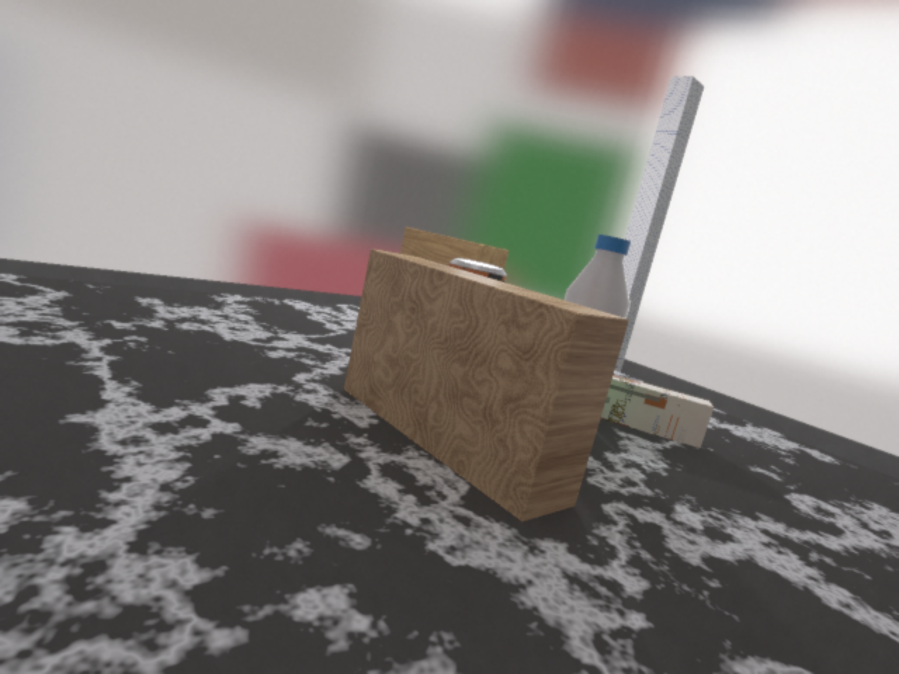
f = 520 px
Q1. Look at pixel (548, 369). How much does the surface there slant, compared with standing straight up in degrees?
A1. 0°.

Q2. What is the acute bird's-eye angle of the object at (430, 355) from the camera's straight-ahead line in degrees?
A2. 42°.

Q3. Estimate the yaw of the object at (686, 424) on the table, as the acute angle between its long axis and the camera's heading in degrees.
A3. 75°.

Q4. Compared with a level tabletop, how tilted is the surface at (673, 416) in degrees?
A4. 90°.

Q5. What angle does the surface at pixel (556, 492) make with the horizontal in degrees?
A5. 90°.

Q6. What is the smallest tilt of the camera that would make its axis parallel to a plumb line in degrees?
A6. 79°.

